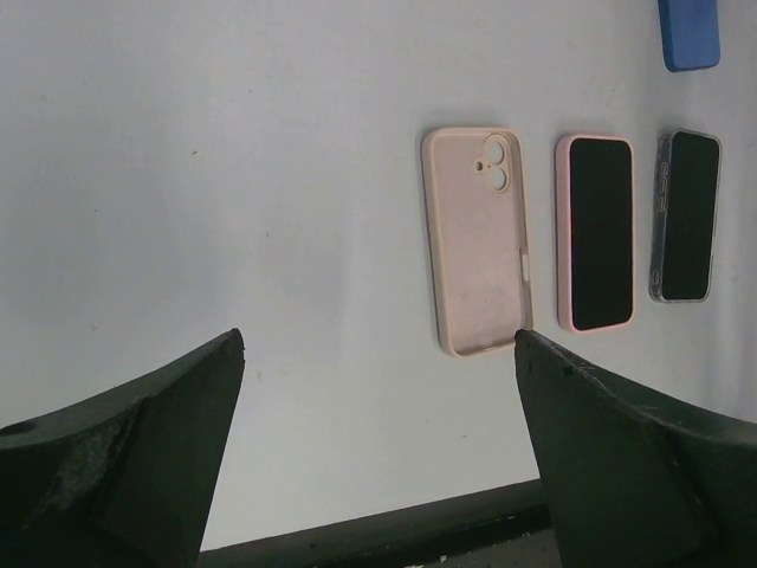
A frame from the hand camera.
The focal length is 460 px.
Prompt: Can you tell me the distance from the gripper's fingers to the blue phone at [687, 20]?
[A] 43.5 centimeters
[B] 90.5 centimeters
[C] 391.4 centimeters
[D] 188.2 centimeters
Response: [A]

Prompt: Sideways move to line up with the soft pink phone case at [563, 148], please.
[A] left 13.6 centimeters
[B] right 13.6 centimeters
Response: [B]

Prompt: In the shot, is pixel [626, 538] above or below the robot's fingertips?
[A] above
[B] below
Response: [B]

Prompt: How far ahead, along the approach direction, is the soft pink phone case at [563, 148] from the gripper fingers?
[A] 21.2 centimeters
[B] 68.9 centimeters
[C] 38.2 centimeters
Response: [A]

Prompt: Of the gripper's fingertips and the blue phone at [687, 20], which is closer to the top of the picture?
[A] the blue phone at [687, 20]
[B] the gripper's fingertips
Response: [A]

